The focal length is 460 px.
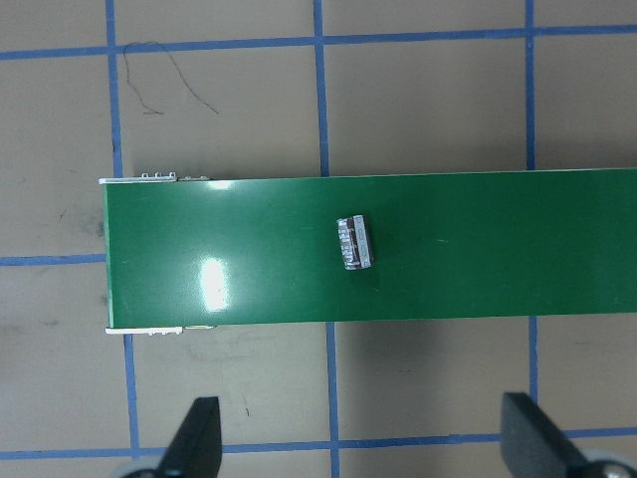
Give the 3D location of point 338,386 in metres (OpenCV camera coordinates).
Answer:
(0.019, 0.179, 0.554)

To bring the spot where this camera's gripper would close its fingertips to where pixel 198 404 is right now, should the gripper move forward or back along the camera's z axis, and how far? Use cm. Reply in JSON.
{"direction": "back", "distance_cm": 2.1}

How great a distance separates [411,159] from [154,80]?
1.034 ft

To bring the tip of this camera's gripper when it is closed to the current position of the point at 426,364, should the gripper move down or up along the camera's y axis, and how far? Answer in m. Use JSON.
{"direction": "down", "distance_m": 0.093}

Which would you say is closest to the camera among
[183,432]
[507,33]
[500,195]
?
[183,432]

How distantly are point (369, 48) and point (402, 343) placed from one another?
1.146 ft

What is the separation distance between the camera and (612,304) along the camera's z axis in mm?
477

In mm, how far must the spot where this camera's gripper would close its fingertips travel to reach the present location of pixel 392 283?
325

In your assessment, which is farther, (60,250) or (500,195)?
(60,250)

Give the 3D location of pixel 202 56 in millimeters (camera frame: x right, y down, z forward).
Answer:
(-140, -212, 537)

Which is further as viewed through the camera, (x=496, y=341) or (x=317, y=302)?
(x=496, y=341)

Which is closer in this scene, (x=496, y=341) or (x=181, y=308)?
(x=181, y=308)

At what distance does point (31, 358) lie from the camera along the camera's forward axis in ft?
1.814

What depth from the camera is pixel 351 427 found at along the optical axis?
55.6cm

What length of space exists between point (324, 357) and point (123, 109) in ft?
1.238

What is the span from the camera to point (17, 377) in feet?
1.818

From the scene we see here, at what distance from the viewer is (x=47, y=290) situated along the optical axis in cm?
54.9

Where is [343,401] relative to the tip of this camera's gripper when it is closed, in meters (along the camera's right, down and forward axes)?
(0.013, 0.139, 0.394)

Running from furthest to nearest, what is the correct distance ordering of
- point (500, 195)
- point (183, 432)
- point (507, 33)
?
point (507, 33) > point (500, 195) > point (183, 432)

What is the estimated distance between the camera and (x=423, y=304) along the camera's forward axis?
47.9 centimetres

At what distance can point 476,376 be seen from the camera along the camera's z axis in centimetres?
55.3

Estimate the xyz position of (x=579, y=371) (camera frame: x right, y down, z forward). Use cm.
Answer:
(30.9, 16.1, 55.2)

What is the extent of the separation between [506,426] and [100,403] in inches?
21.46

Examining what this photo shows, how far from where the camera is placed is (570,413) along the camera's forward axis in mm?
554

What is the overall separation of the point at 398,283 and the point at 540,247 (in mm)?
152

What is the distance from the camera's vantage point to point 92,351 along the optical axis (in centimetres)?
55.3

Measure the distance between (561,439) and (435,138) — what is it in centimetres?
46.2
